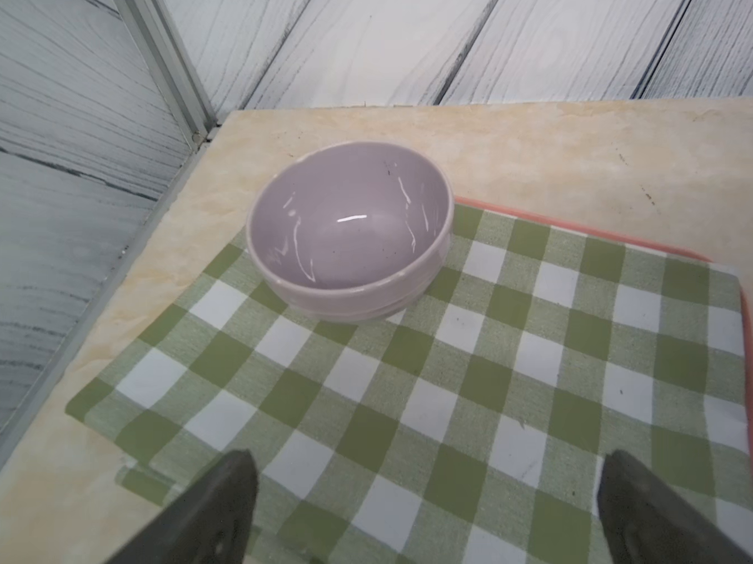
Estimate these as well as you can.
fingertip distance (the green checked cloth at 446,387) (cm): 10.5
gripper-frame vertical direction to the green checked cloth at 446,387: down
